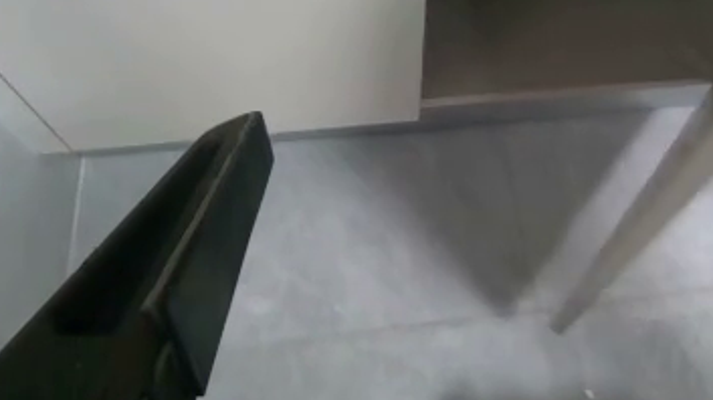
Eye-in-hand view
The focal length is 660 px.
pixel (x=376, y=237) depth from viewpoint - 86.3 centimetres
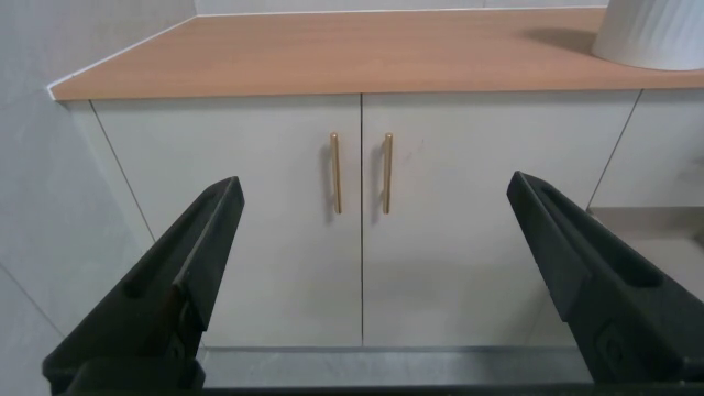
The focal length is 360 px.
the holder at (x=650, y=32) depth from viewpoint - 48.2 centimetres
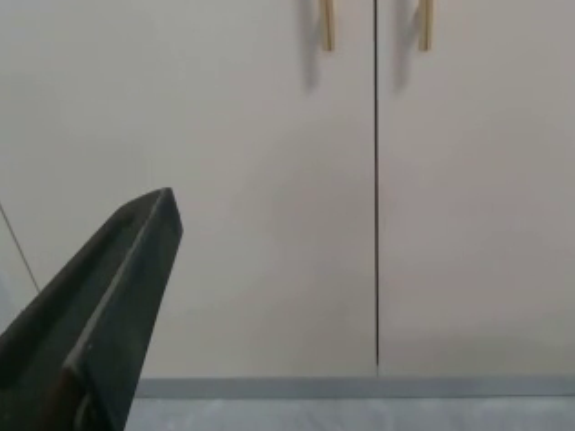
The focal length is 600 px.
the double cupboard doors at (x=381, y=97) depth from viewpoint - 54.6 centimetres
